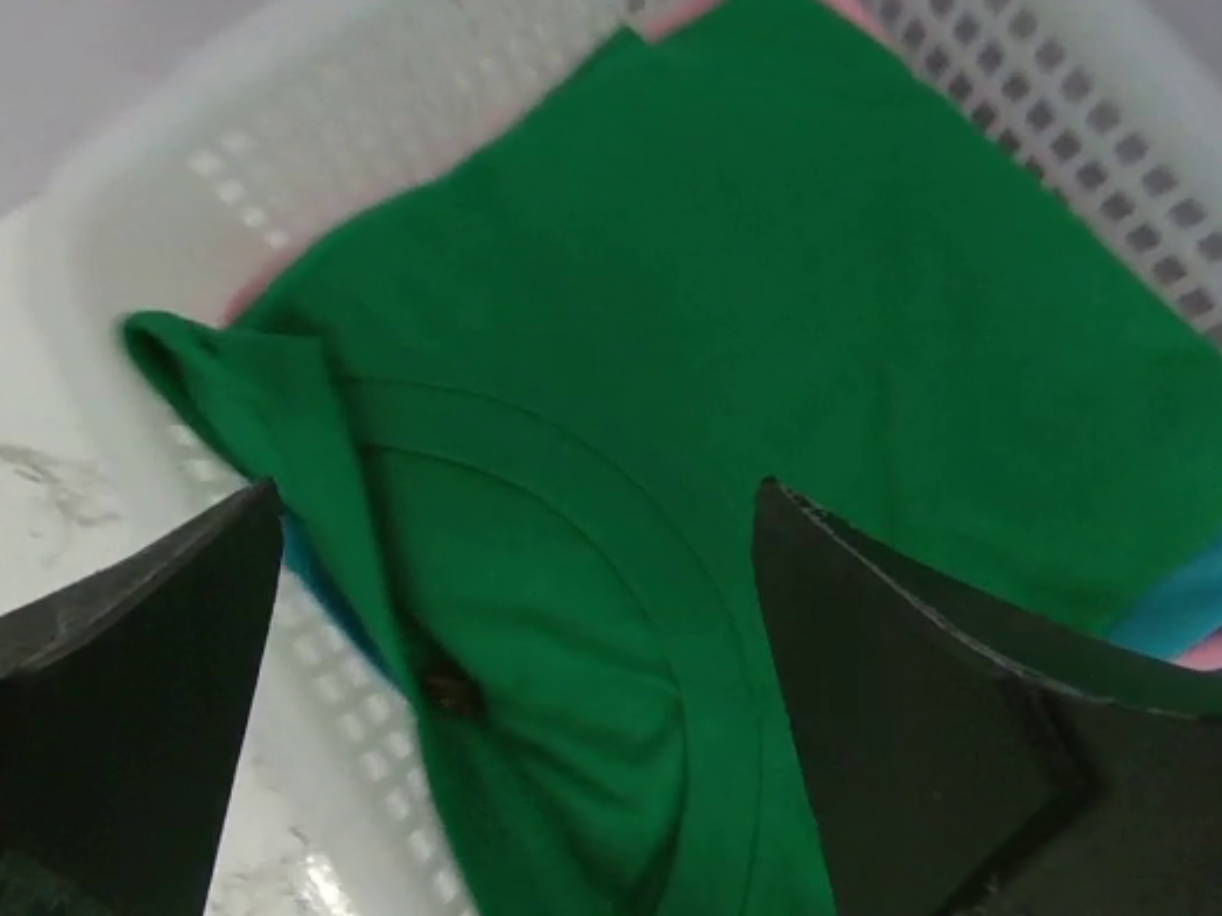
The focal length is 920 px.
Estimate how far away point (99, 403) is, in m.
0.22
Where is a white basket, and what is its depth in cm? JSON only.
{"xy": [382, 73], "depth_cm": 24.9}
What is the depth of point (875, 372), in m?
0.24
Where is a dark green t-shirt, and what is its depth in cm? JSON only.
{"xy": [741, 262], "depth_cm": 24.8}
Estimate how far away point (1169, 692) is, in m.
0.07
